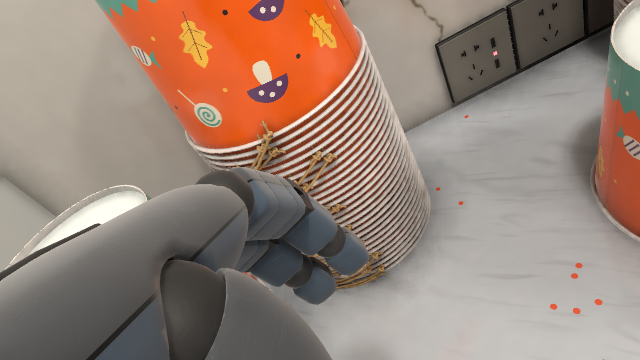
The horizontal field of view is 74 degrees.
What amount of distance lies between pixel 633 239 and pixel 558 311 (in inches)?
3.40

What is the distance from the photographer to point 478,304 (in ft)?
1.18

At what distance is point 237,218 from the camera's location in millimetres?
100

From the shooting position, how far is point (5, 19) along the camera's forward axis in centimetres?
39.0

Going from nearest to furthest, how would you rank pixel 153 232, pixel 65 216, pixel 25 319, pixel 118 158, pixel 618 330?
pixel 25 319 → pixel 153 232 → pixel 618 330 → pixel 65 216 → pixel 118 158

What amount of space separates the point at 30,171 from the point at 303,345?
1.718ft

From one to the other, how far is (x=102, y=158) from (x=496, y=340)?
446mm

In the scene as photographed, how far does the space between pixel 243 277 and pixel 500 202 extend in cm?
39.0

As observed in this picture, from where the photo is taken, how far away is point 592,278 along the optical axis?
334mm

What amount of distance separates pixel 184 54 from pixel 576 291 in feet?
1.10

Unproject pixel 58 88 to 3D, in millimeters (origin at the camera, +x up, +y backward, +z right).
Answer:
(93, -436, -267)

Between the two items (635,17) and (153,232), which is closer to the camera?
(153,232)

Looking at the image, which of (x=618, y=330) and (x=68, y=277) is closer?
(x=68, y=277)

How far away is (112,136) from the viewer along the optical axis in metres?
0.48

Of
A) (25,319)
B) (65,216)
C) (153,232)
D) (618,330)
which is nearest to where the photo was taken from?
(25,319)

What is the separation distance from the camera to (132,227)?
7.5 centimetres

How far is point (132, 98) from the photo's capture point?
458 mm

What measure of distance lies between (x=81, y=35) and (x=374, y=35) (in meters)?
0.30

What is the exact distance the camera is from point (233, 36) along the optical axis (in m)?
0.26

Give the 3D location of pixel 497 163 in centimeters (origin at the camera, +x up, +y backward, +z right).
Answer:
(1.8, -45.3, 18.8)

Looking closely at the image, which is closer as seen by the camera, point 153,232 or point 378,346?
point 153,232

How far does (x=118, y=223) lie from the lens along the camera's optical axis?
0.253 ft

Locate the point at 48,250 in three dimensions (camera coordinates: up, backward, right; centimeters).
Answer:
(-1.2, -7.3, -4.6)
